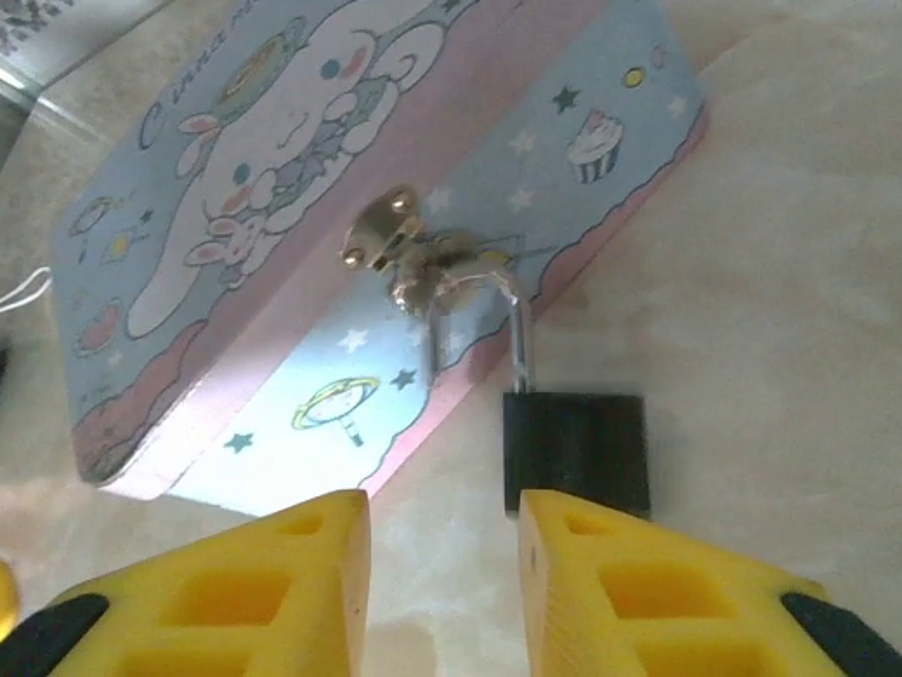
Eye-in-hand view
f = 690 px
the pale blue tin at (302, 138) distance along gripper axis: 9.0cm
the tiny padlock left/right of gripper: Right
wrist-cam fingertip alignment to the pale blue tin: 3.3cm left; 3.0cm up
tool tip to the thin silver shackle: 7.7cm
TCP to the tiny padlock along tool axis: 4.7cm
